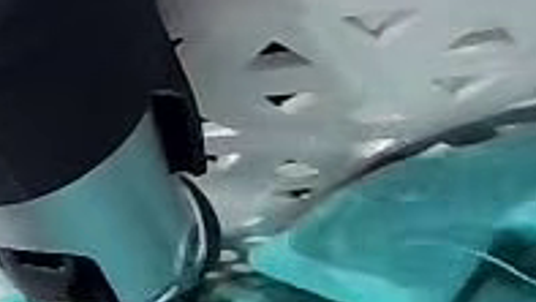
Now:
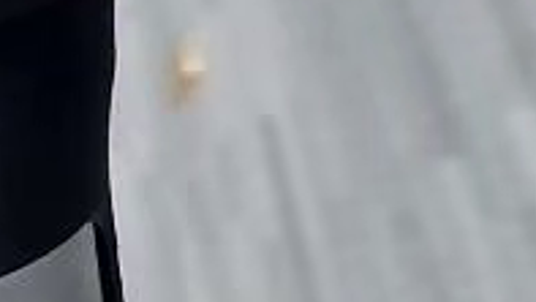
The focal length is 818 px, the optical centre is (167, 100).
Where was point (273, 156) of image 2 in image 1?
out of view
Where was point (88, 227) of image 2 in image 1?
on the gripper
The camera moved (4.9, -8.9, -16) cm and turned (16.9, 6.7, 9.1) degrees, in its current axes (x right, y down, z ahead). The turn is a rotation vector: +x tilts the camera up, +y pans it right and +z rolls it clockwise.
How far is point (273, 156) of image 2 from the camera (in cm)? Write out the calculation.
Match in image 1: out of view, so can't triangulate
Depth by eye ≈ 120.7 cm
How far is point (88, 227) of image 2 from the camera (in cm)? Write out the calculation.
Match in image 1: it moves with the camera, so can't triangulate
Depth by eye ≈ 7.0 cm
